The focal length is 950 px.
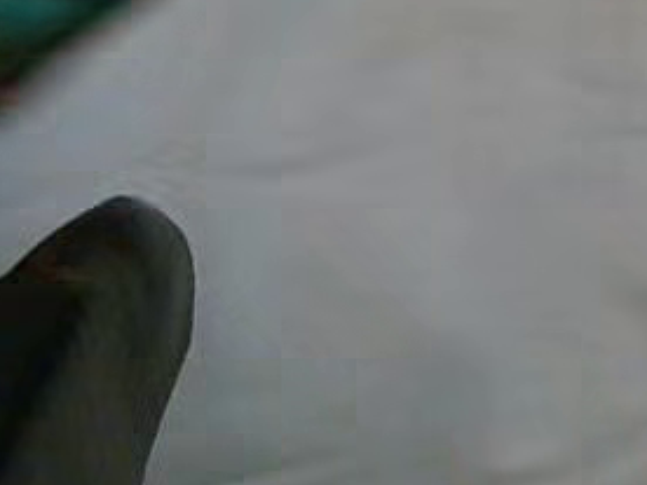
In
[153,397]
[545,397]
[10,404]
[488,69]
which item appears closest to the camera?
[10,404]

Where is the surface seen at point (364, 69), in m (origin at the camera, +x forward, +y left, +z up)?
(0.334, -0.014, 0.061)

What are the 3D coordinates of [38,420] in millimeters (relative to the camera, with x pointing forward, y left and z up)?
(68, 19, -12)

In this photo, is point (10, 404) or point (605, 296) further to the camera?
point (605, 296)

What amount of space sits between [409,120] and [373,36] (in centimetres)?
4.3

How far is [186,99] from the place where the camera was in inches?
13.04

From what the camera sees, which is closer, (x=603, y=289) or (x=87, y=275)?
(x=87, y=275)

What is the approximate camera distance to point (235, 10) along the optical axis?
1.159 feet

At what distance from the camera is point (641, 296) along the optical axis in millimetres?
281

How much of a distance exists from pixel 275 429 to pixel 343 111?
0.106m

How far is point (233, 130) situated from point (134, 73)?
44 mm

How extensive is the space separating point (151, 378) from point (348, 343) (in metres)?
0.198

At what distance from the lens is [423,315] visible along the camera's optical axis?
0.942 feet

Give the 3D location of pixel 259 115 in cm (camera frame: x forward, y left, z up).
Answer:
(32.5, 2.2, 4.3)

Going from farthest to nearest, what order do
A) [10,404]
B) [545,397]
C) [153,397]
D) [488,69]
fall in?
[488,69]
[545,397]
[153,397]
[10,404]

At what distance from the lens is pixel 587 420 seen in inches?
10.67

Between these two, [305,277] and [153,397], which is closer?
[153,397]

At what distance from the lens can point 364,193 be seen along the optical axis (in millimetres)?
306

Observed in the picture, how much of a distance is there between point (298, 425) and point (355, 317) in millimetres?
35

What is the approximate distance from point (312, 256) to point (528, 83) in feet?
0.325

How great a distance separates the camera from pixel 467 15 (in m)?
0.347

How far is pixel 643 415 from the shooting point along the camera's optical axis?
0.879 ft

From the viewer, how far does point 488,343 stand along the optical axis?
28.2 centimetres
